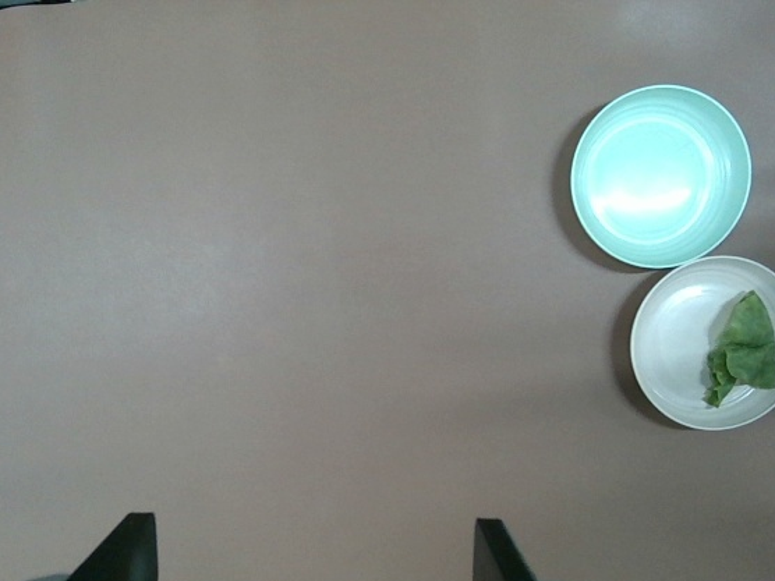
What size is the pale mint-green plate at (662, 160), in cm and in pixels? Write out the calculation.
True size ≈ 19.5 cm
Opposite edges: (620, 258), (702, 93)
Apparent size = √((702 − 620)² + (258 − 93)²) = 184 px
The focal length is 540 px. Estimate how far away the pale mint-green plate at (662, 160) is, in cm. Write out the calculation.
Distance = focal length × true size ÷ apparent size = 540 × 19.5 ÷ 184 = 57.2 cm
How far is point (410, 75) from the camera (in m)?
0.607
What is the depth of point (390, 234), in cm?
62.1
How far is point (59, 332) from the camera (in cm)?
63.4
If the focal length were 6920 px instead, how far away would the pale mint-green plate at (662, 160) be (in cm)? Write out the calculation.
Distance = focal length × true size ÷ apparent size = 6920 × 19.5 ÷ 184 = 733.4 cm
